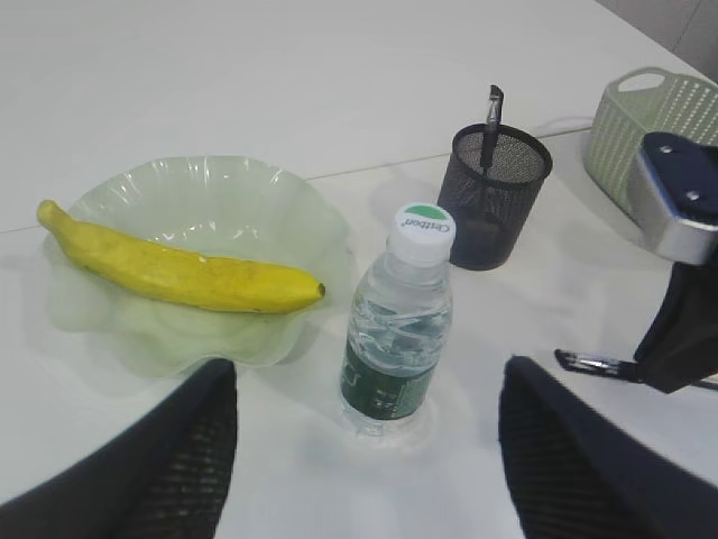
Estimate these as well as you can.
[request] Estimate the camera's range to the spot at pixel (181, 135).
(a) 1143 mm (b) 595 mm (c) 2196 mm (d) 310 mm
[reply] b
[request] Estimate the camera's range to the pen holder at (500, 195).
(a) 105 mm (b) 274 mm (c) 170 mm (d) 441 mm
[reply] d
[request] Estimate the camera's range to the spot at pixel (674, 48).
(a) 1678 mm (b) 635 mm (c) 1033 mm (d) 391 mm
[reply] a
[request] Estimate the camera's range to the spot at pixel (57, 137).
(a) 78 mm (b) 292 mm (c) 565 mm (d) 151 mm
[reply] c
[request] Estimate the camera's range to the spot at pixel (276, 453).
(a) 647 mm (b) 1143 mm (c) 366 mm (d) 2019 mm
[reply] c
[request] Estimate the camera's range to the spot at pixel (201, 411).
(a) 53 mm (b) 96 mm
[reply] b
